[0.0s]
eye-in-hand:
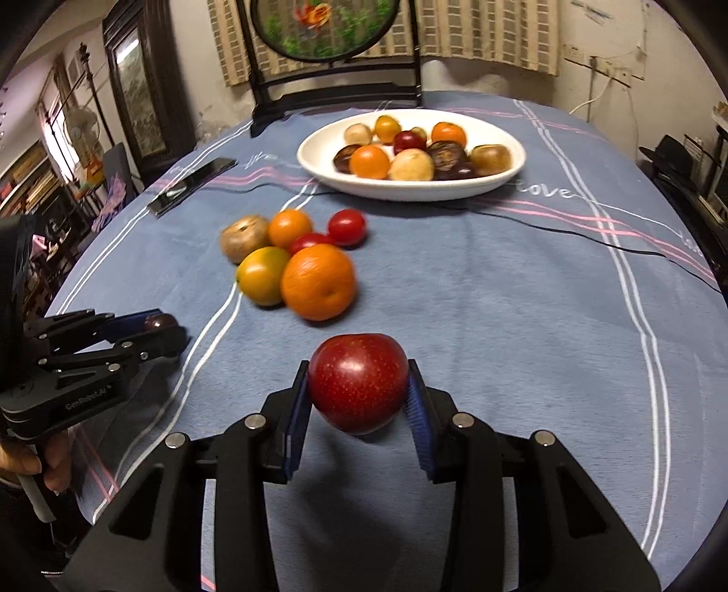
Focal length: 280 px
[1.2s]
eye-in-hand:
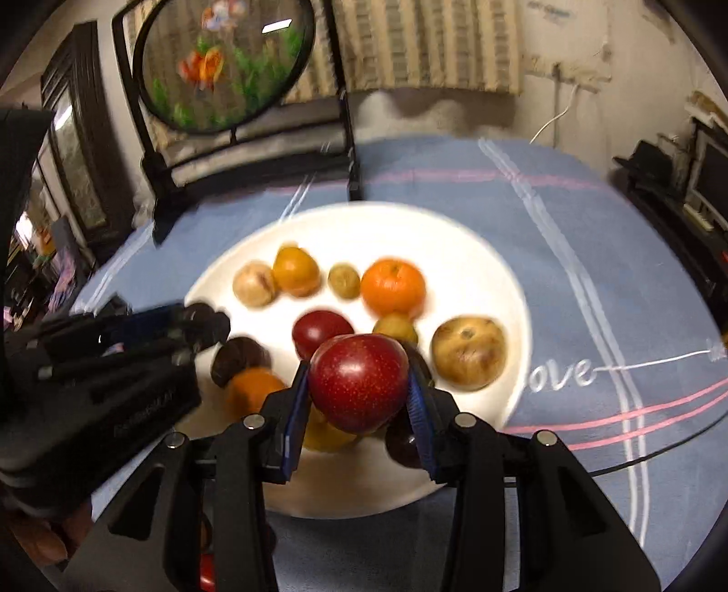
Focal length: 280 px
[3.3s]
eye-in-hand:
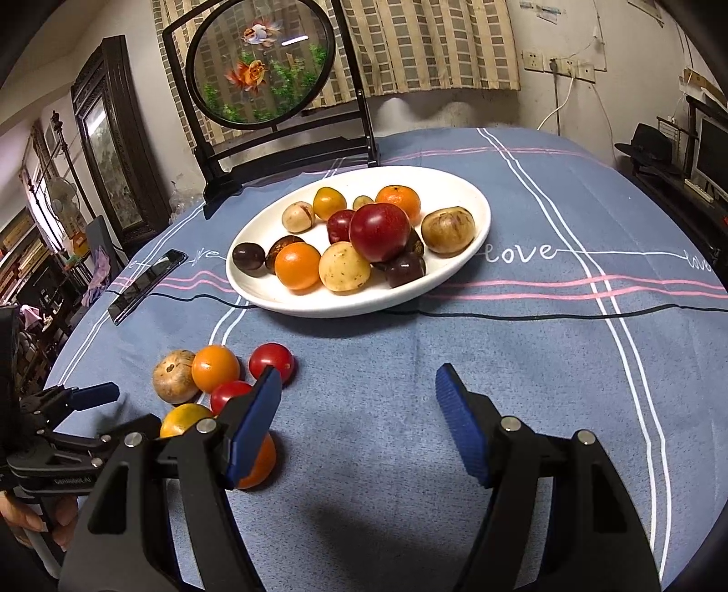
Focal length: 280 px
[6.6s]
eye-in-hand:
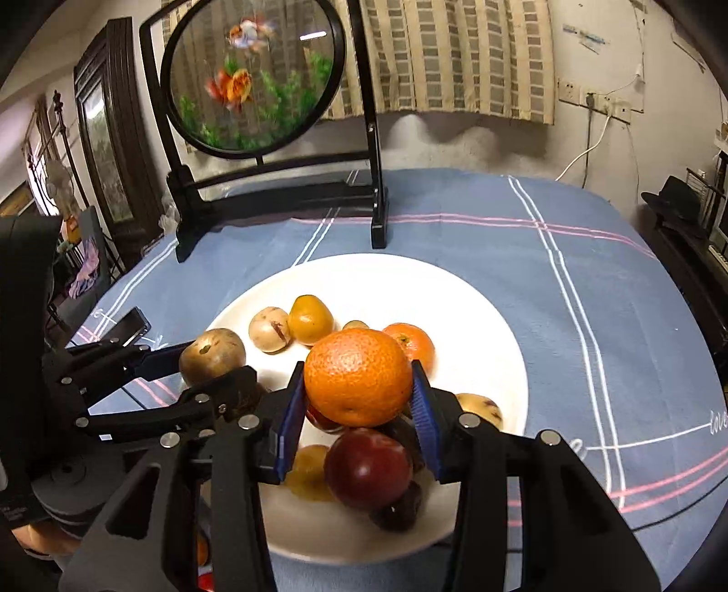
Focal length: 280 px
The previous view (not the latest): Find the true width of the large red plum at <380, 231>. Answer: 4.1 centimeters
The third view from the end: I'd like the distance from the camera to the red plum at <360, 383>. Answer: The depth is 9.3 centimeters.
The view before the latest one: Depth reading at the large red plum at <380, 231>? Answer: I'd say 17.4 centimeters.
